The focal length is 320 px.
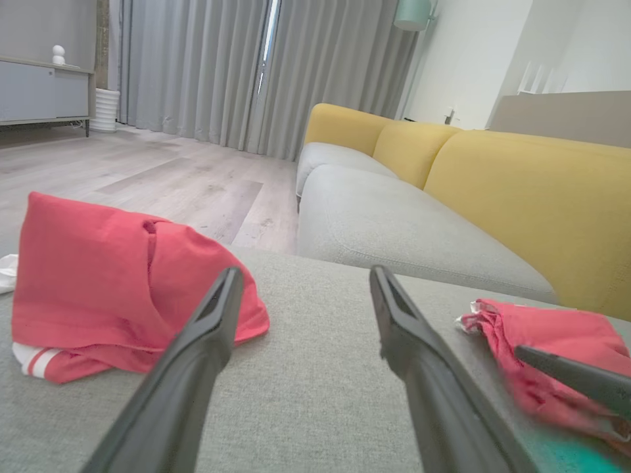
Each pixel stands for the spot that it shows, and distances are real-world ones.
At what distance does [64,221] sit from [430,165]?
177.2cm

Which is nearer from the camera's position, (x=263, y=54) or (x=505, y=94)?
(x=505, y=94)

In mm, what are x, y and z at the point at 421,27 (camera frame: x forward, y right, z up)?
(2871, 925, 1831)

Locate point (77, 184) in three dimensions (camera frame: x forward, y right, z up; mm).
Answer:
(1536, -1183, 261)

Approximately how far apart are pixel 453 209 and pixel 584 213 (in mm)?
603

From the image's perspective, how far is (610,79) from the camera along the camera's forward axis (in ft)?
4.701

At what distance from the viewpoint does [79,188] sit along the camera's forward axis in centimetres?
149.6

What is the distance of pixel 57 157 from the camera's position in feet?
6.068

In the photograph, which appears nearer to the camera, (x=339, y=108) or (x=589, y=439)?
(x=589, y=439)

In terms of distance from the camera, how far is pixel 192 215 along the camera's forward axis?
151.1 cm

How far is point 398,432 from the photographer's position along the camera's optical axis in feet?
0.700

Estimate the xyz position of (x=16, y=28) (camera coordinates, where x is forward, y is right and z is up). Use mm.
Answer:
(1994, -1983, 1389)

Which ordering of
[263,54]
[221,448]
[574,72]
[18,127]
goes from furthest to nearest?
[263,54]
[18,127]
[574,72]
[221,448]

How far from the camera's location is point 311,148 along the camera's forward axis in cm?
235.6

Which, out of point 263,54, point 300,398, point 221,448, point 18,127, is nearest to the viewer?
point 221,448

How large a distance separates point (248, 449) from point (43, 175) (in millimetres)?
1926

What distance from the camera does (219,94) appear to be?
3431mm

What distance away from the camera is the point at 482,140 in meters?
1.360

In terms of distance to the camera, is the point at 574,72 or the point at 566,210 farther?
the point at 574,72

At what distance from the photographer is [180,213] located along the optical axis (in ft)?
4.955

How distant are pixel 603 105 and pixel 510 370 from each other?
136.4 cm

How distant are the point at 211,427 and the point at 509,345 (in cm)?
26.4

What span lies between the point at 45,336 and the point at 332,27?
3779 millimetres
